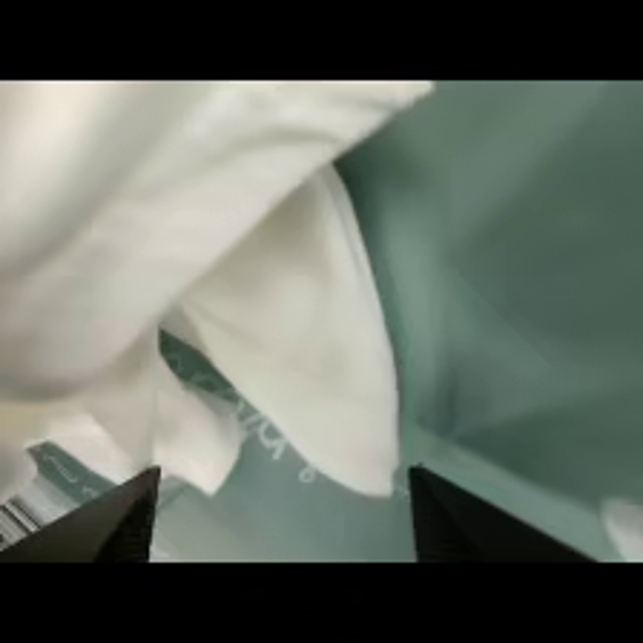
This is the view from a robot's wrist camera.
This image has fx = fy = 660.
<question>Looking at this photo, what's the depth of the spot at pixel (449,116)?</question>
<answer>approx. 0.141 m</answer>
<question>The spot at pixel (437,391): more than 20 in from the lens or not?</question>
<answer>no</answer>
